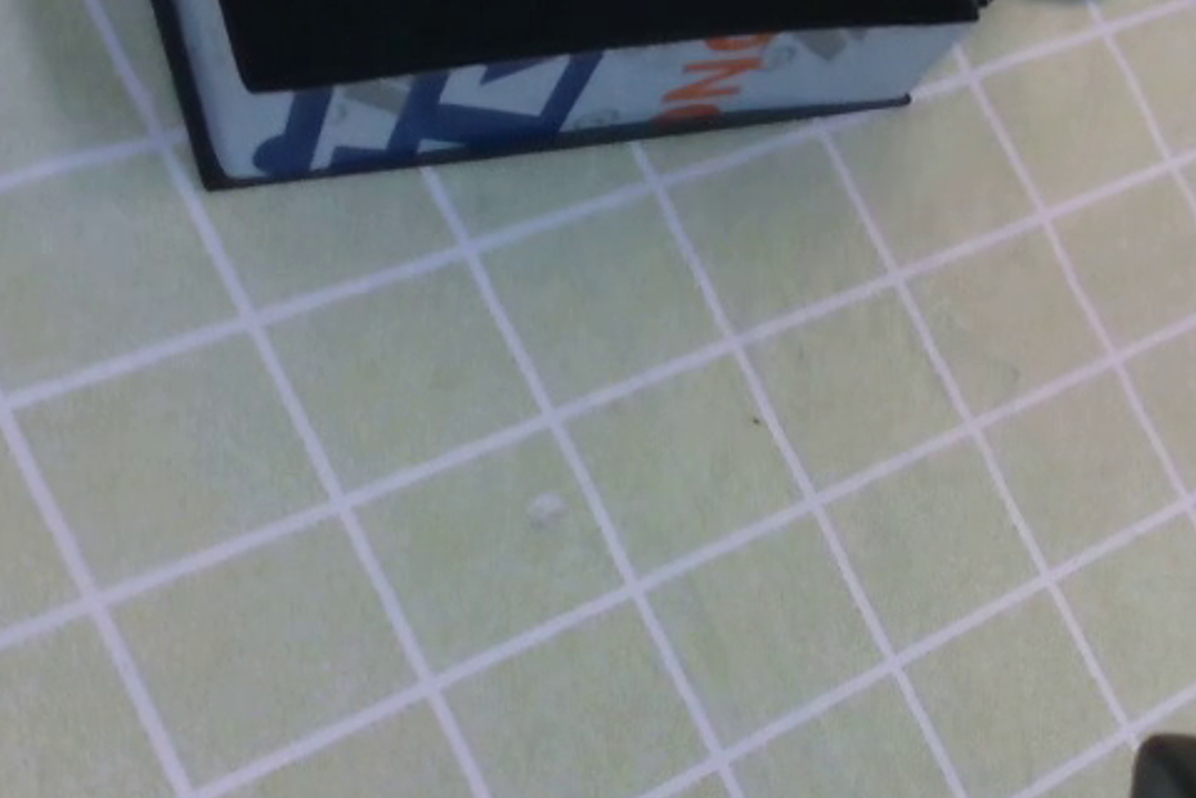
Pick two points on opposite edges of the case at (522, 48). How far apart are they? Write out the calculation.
Physical span ≈ 16.8 cm
Edges: (170, 48), (946, 48)
Apparent span = 946 − 170 = 776 px
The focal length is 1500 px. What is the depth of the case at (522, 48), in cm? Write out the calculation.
Depth = focal length × physical span / apparent span = 1500 × 16.8 / 776 = 32.5 cm
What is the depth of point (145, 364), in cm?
28.7
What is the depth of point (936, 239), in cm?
36.2
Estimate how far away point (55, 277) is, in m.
0.285
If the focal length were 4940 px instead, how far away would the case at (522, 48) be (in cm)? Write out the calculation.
Depth = focal length × physical span / apparent span = 4940 × 16.8 / 776 = 106.9 cm
